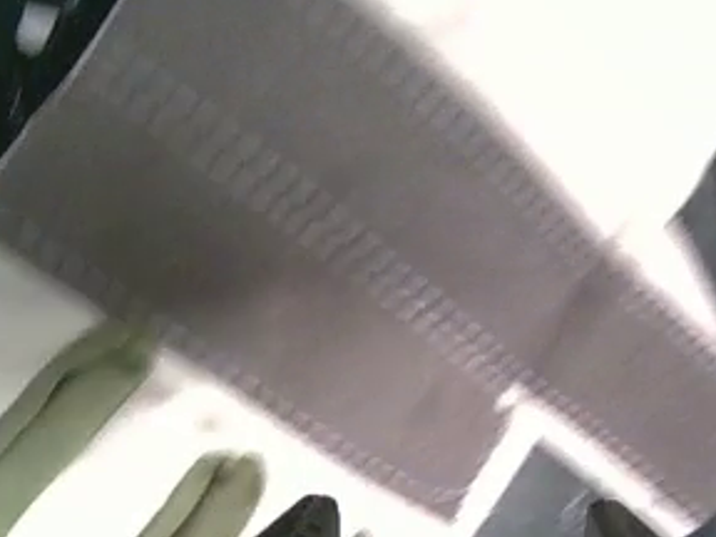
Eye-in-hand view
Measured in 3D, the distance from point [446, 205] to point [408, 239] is 0.011 m.
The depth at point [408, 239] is 0.211 m.
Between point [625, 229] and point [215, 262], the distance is 0.095 m.
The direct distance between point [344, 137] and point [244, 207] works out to 0.025 m.
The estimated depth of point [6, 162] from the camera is 0.180 m.
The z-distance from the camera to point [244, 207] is 0.194 m.
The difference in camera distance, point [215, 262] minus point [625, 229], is -0.032 m.
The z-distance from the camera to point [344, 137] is 0.201 m.
